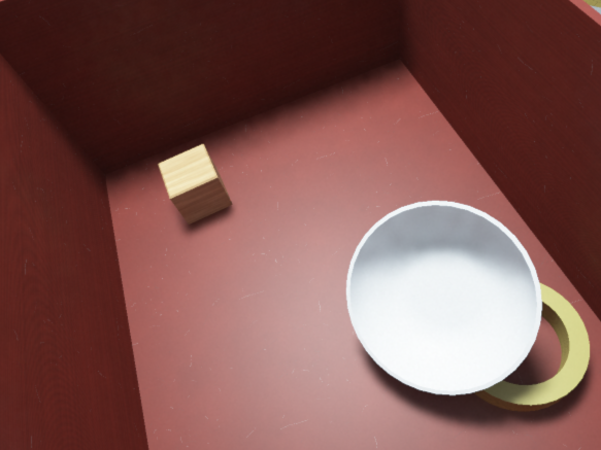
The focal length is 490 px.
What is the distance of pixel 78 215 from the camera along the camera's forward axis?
46.9cm

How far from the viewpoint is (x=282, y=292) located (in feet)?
1.525

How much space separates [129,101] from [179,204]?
12.9 centimetres

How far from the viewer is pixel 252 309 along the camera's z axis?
1.516 ft

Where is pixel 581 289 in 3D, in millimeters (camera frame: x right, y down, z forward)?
(238, 55, 403)

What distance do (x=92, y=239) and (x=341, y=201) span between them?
0.814 ft

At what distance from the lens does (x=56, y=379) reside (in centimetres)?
32.5

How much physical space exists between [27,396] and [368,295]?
0.246 m

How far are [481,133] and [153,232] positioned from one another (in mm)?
356

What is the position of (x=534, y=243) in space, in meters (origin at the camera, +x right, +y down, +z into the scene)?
(0.216, 0.017, 0.441)

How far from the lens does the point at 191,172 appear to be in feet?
1.637

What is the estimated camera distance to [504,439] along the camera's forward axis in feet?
1.192

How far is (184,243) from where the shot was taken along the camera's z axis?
1.699 feet

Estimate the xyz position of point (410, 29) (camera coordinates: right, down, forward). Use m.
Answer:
(0.122, -0.217, 0.536)

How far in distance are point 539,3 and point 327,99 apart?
0.302 metres

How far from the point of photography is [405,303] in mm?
403

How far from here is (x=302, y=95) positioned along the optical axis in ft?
1.966
